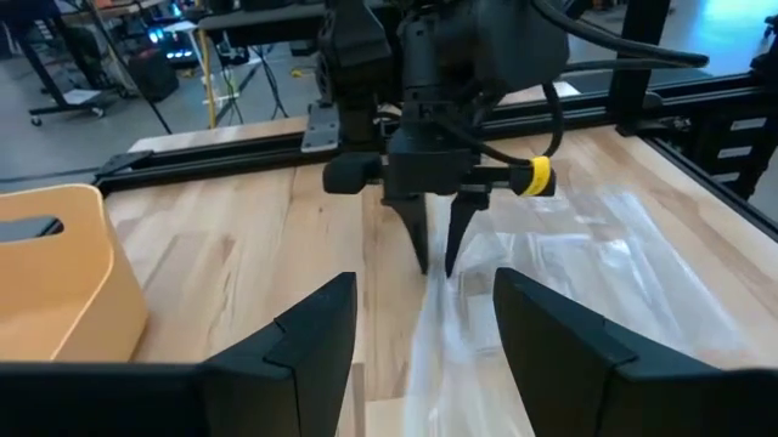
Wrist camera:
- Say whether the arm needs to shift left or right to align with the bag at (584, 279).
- Right
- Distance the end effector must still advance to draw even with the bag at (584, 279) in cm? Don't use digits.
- Twenty centimetres
